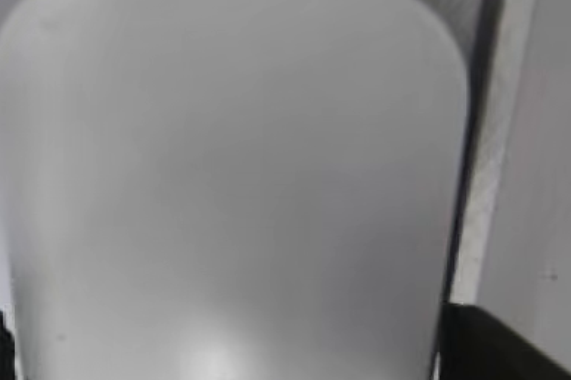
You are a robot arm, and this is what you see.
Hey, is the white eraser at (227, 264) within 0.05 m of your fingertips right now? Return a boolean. True
